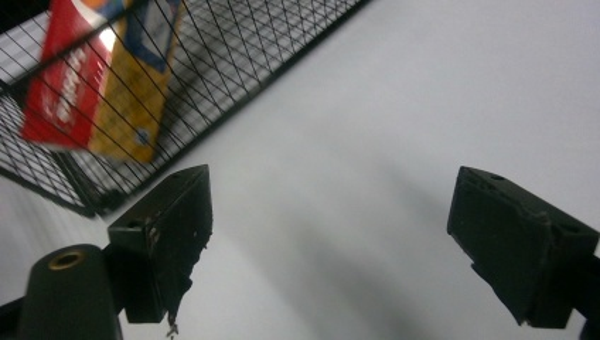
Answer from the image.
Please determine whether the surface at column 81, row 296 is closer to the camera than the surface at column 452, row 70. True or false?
True
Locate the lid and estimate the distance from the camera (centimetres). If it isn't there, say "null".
null
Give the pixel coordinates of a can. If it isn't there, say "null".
null
